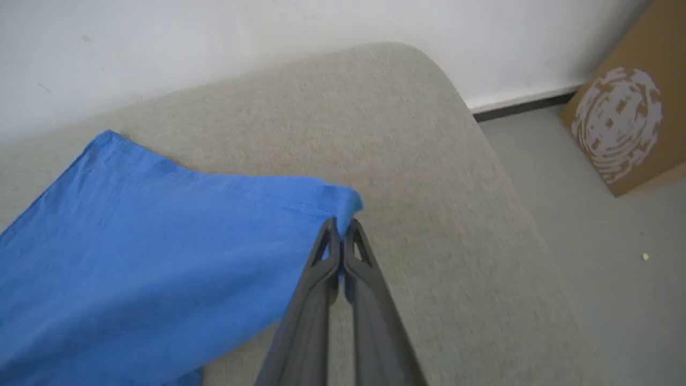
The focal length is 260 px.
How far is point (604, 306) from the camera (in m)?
0.47
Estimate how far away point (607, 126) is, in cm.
54.3
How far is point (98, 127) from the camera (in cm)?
31.6
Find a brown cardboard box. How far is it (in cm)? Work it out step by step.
Location: (627, 123)
Endpoints: (623, 37), (623, 194)
Apparent span = 194 - 37 = 157 px
True span ≈ 31.5 cm
Depth = focal length × true span / apparent span = 260 × 31.5 / 157 = 52.2 cm
